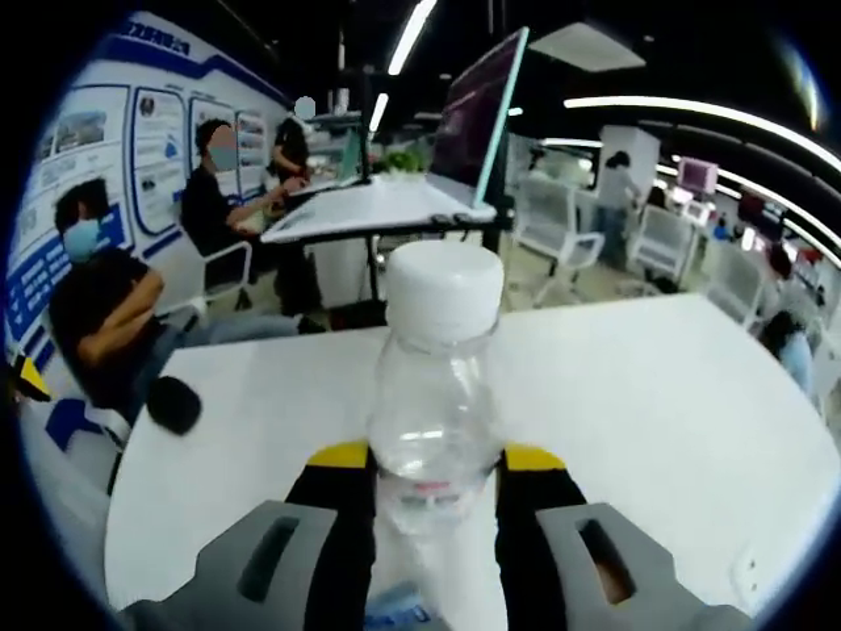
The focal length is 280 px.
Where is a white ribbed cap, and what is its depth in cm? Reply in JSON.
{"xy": [442, 283], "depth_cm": 6.3}
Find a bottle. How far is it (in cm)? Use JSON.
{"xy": [434, 430], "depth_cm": 8.2}
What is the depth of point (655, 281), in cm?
216.8
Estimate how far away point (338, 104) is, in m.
3.112
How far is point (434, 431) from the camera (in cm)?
8.2
